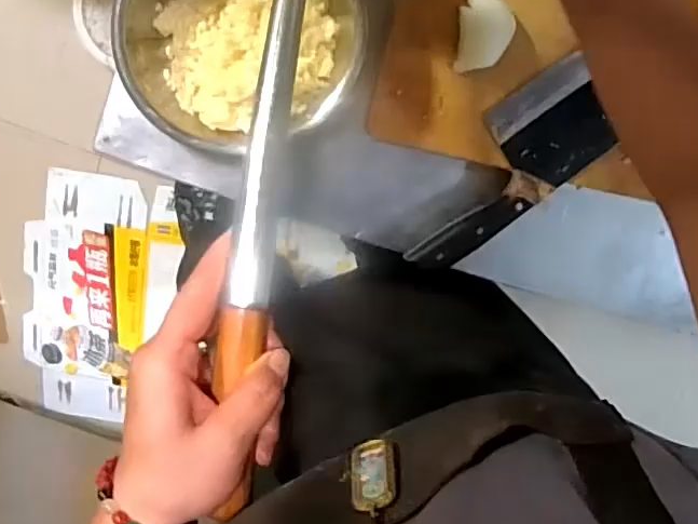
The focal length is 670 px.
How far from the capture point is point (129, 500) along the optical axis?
0.993ft

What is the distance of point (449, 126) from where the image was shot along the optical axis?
53.9cm

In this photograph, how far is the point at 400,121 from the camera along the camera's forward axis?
1.763 feet

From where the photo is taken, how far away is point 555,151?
552 millimetres

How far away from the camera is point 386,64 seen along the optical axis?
20.66 inches

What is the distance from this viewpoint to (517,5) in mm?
517

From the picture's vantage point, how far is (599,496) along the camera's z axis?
0.228m

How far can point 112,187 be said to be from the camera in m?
1.373
